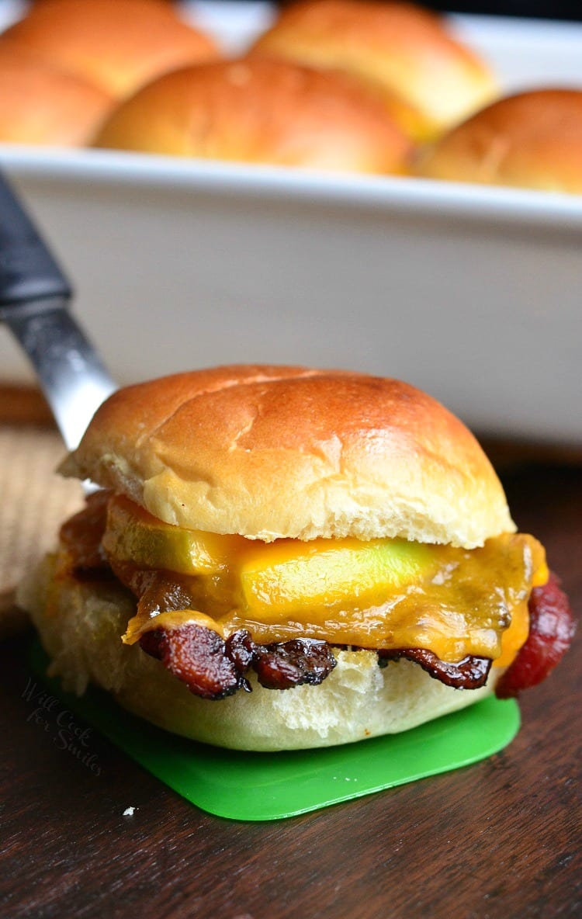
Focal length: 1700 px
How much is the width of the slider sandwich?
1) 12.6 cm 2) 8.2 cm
2) 8.2 cm
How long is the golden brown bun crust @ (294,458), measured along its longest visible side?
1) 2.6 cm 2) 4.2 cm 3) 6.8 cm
3) 6.8 cm
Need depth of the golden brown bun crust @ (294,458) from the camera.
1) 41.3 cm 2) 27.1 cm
2) 27.1 cm
